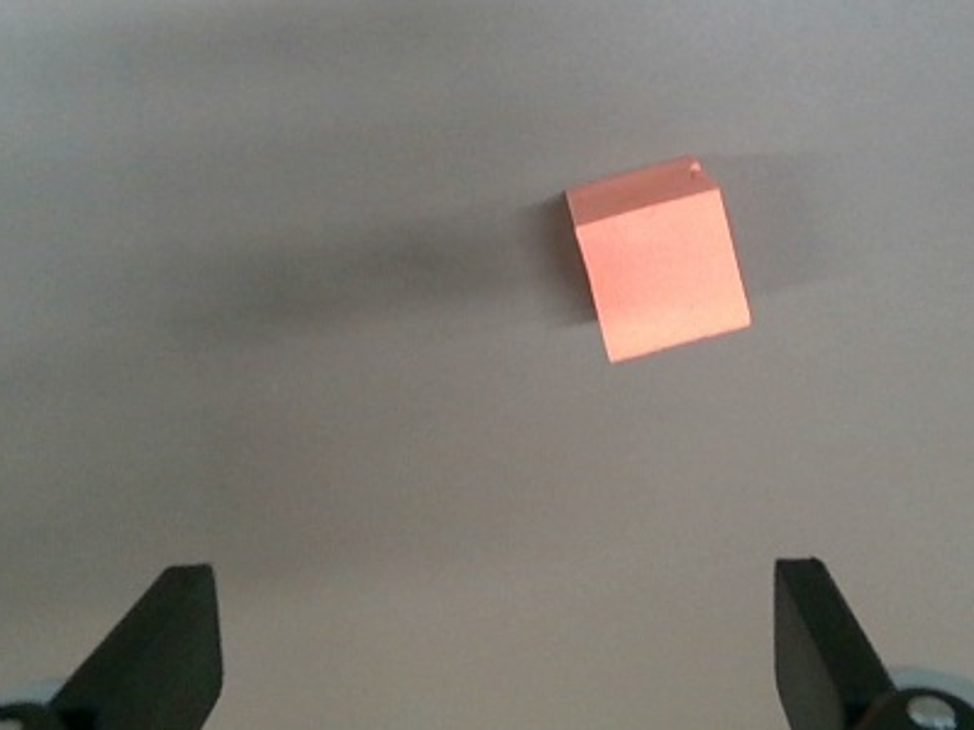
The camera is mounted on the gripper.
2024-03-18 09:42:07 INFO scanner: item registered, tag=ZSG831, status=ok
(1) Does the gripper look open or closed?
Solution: It looks open.
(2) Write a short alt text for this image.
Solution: A lone orange cube on a grey surface, seen from above between two dark gripper fingers.
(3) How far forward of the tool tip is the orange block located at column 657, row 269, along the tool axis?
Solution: The orange block located at column 657, row 269: 21.0 cm.
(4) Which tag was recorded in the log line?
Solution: The tag recorded was ZSG831.
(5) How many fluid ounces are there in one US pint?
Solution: There are 16 US fluid ounces in one US pint.
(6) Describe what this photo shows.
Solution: A salmon-orange cube sits on a plain grey surface, with soft shadows falling on either side of it. Two dark gripper fingers come in from the bottom left and bottom right corners. Nothing else is resting on the surface in view.
